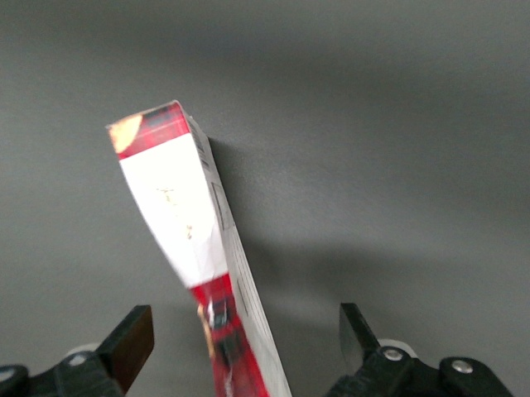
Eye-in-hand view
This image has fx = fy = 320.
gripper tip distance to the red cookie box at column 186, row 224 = 5.1 cm
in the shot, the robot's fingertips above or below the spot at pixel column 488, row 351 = above
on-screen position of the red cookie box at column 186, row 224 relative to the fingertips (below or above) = above
